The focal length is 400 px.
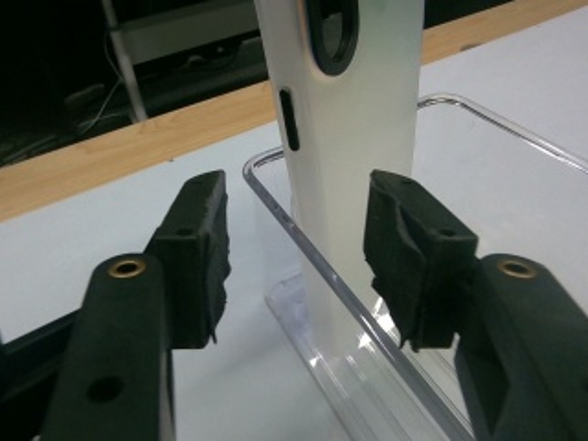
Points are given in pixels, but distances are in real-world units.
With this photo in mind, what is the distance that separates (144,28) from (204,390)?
59.89 inches

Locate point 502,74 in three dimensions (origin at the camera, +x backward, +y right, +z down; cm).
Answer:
(-34.9, 17.7, -12.4)

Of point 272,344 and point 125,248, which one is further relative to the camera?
point 125,248

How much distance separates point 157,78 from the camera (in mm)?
1802

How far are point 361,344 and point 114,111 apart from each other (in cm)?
168.1

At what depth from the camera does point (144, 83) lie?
1.760 meters

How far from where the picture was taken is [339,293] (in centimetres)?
10.1

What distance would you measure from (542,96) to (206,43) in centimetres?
148.6

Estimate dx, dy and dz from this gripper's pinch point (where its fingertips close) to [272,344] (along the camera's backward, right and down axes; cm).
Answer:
(-5.8, -1.2, 5.1)

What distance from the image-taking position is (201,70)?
6.087ft

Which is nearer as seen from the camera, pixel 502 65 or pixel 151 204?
pixel 151 204

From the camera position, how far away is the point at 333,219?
0.374 feet

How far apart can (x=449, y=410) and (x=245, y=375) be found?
0.337 feet

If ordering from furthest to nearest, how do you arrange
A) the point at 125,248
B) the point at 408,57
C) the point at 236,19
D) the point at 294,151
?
the point at 236,19, the point at 125,248, the point at 408,57, the point at 294,151

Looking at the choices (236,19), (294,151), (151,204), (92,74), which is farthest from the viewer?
(236,19)

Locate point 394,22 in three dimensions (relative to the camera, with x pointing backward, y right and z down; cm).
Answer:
(-11.2, 2.8, -5.5)

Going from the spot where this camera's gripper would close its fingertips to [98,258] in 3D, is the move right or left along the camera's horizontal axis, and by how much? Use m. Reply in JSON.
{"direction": "left", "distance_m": 0.108}

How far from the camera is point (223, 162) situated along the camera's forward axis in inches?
10.41

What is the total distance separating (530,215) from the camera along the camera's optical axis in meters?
0.224

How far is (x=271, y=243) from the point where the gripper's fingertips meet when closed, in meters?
0.101

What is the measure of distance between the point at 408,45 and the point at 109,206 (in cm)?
19.2

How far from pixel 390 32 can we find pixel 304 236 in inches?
2.43

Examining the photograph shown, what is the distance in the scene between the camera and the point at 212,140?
0.314 m

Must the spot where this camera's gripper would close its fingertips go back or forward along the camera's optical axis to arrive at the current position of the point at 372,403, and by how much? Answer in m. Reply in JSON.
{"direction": "forward", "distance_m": 0.039}

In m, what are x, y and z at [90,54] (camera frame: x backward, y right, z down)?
(-1.354, -0.713, -0.585)

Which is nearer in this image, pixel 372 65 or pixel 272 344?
pixel 372 65

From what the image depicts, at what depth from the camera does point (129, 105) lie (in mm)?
1552
